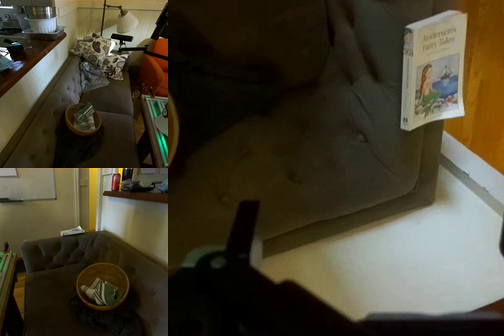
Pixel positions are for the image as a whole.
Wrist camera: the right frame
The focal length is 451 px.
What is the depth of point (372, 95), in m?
0.945
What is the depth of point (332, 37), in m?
1.055
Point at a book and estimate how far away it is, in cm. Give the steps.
Location: (435, 69)
Edge pixels: (431, 122), (434, 15)
Apparent size = √((434 − 431)² + (122 − 15)²) = 107 px
True size ≈ 20.9 cm
Depth = focal length × true size ÷ apparent size = 451 × 20.9 ÷ 107 = 88.1 cm
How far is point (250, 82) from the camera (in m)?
0.959
